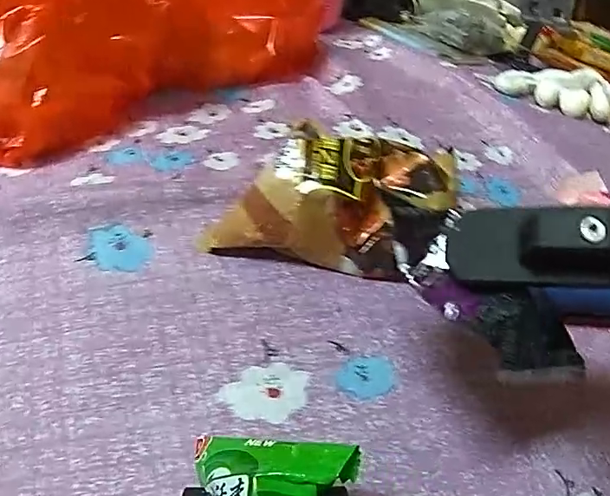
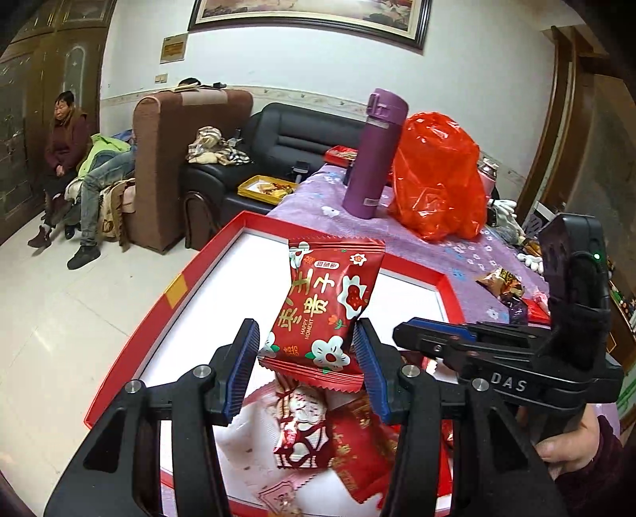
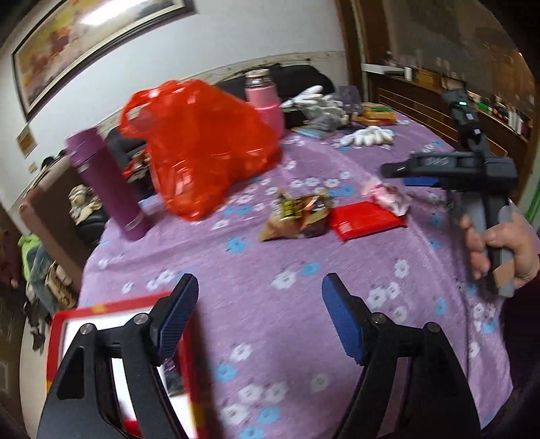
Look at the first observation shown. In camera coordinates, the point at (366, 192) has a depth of 20 centimetres.
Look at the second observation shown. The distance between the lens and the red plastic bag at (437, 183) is 40 centimetres.
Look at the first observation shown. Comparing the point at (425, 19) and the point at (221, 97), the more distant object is the point at (425, 19).
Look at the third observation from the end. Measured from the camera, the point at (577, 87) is 40 centimetres away.
